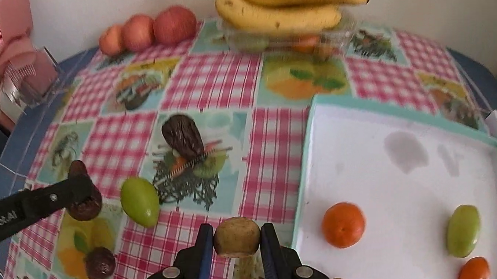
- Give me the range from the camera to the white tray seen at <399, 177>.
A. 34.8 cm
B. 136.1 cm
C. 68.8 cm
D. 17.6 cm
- D
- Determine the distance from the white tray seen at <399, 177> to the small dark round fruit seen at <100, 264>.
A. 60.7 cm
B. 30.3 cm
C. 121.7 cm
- B
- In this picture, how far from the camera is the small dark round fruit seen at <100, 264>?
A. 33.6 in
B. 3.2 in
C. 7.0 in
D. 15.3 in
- C
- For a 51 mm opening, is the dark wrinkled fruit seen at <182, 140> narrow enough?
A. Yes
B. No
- A
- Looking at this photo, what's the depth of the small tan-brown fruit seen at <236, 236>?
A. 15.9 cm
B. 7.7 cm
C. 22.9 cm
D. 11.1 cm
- D
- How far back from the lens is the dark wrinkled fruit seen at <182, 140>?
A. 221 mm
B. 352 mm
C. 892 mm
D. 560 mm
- A
